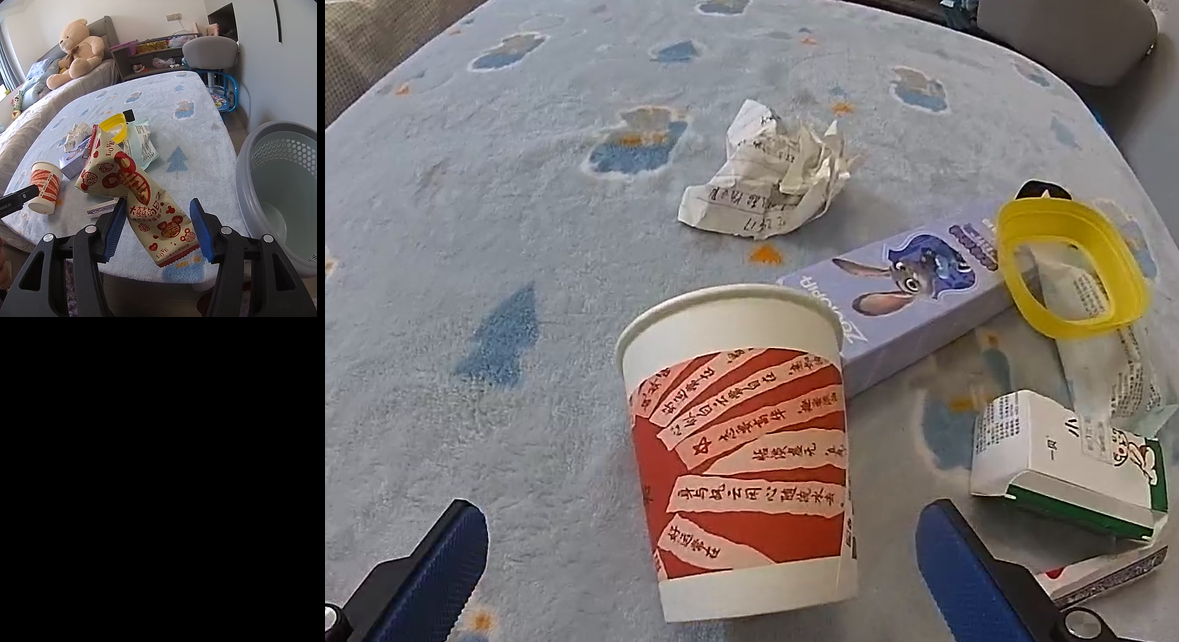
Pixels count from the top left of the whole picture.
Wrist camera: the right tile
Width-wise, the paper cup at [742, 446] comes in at 5 cm.
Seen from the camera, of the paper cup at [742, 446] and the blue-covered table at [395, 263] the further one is the blue-covered table.
